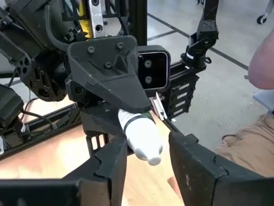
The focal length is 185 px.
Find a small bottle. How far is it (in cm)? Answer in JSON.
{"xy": [140, 133], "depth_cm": 9.0}
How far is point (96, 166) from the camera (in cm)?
6.5
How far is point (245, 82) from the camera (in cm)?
167.2
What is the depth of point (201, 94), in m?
1.592
